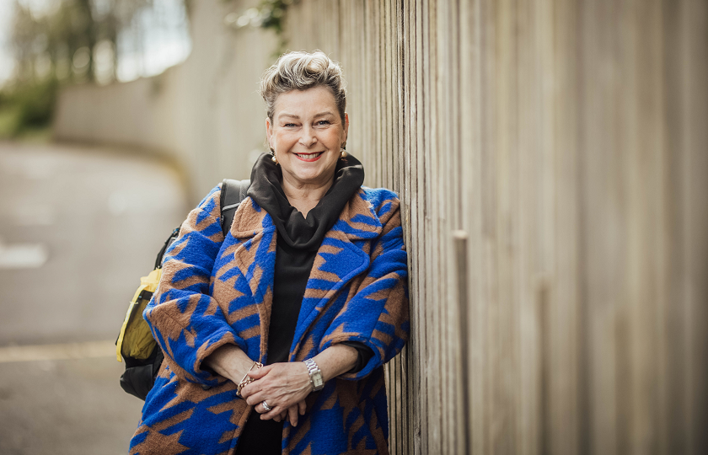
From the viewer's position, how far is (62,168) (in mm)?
16328

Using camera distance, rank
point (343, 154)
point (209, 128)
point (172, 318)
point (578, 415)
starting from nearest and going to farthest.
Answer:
point (578, 415)
point (172, 318)
point (343, 154)
point (209, 128)

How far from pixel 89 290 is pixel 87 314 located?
819mm

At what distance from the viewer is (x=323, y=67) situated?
2.23 meters

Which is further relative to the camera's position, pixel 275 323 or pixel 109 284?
pixel 109 284

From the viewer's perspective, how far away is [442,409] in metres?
1.80

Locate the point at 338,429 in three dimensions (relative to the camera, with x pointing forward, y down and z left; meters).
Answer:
(2.06, 0.71, 0.05)

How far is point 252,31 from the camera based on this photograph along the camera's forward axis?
21.3 feet

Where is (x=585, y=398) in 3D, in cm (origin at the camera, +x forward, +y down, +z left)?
(107, 31, -42)

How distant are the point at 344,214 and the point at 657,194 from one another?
1382 millimetres

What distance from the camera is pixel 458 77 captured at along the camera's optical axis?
1.54m

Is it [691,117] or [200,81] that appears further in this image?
[200,81]

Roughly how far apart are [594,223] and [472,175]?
48 cm

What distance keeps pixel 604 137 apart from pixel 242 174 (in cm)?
630

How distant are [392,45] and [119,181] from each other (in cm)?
1353

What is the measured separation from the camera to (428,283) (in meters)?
1.94

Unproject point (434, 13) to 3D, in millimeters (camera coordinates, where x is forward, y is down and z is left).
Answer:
(1739, -634, -238)

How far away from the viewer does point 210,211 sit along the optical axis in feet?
7.32

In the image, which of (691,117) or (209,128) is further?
(209,128)

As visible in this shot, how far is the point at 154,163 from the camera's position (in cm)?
1738

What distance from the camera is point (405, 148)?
225 centimetres

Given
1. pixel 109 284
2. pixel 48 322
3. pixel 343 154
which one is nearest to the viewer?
pixel 343 154

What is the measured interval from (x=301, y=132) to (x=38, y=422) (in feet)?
10.4
